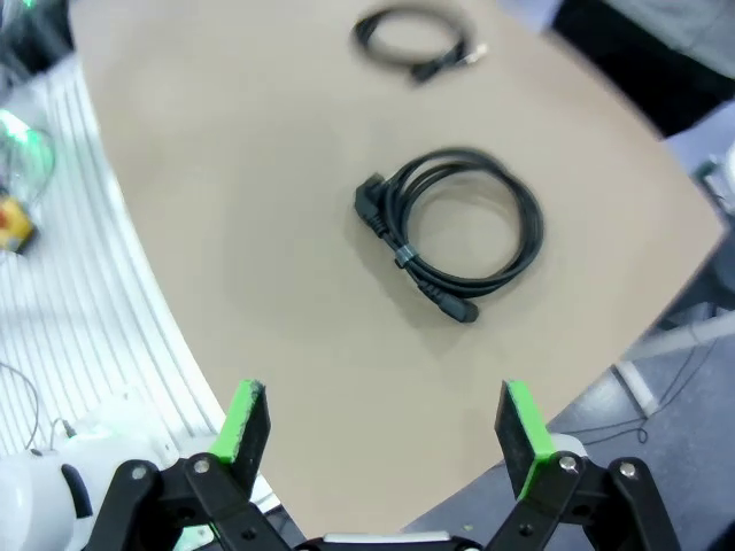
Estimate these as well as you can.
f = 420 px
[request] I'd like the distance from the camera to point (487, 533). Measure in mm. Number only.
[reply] 1073
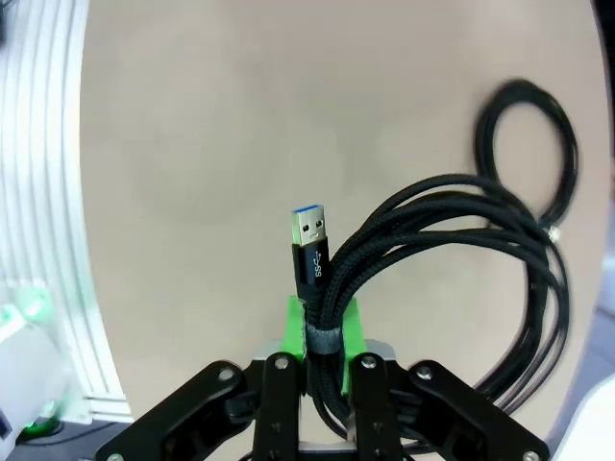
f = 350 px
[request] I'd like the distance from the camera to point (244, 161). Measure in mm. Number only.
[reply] 262
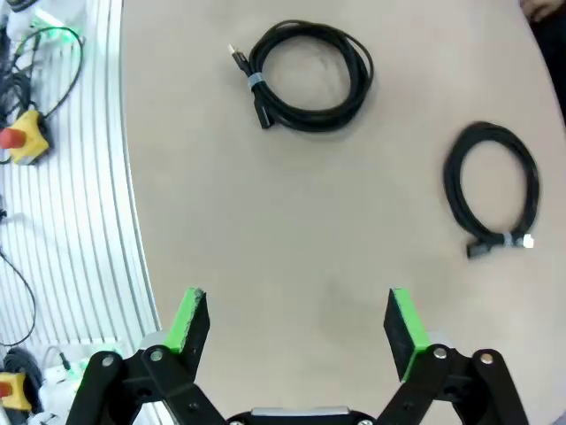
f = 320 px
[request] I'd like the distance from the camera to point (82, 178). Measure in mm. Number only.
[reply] 482
